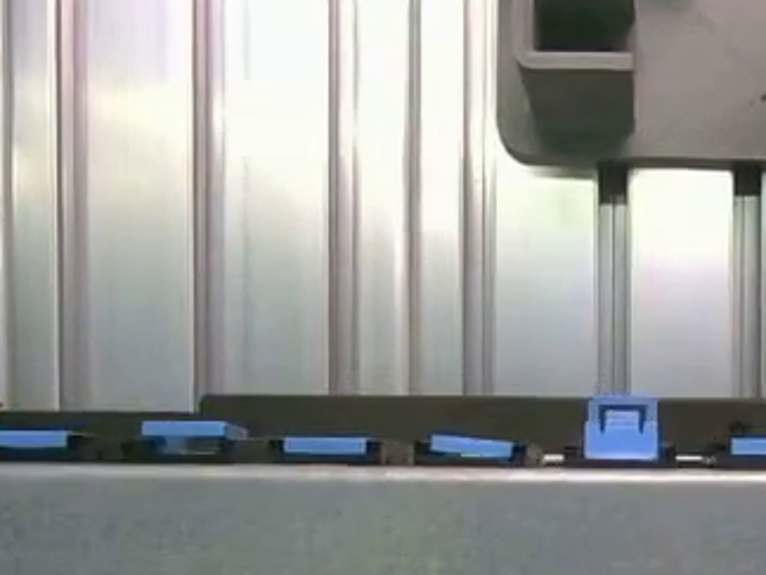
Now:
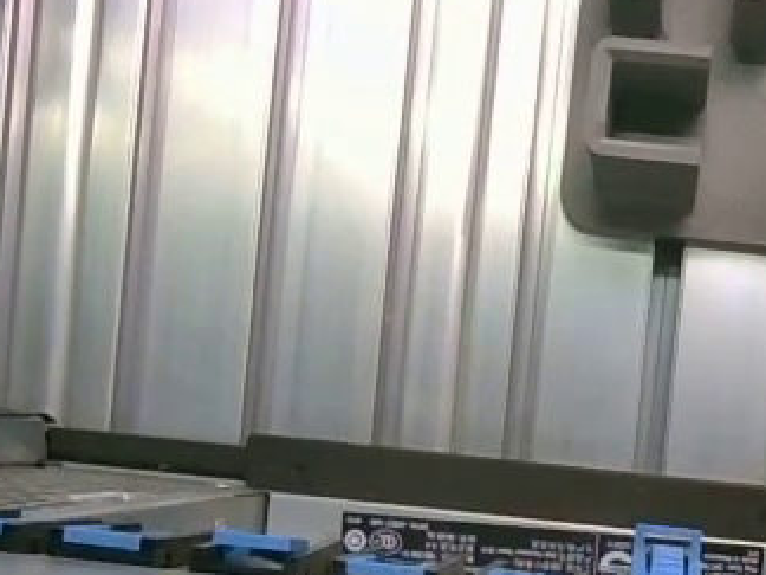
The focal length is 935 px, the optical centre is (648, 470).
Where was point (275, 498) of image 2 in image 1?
hidden
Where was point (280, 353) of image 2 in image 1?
[227, 314]
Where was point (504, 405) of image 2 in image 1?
[461, 346]
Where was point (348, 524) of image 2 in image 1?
hidden
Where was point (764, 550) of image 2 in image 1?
hidden
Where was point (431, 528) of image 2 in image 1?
hidden
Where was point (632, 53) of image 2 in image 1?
out of view
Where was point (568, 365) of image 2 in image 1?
[522, 299]
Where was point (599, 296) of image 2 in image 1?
[547, 227]
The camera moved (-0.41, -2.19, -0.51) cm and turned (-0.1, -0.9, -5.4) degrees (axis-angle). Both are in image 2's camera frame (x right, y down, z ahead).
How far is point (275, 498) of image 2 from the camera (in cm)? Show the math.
Match in image 1: hidden, so can't triangulate
Depth ≈ 26.2 cm
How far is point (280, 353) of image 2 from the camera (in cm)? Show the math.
Match in image 1: (227, 314)
Lens distortion: small
Corrected for the turn = (227, 314) rotated by (0.1, 0.9, 5.4) degrees = (261, 275)
Disparity in y = 275 - 353 = -78 px
Pixels from centre = 275 - 470 = -195 px
Depth = (focal length · move down - pixels from centre · move ahead) / disparity = (935 · (-2.19) - (-195) · (-0.51)) / (-78) = (-2047.65 - 99.45) / (-78) = -2147.1 / (-78) = 27.5 cm
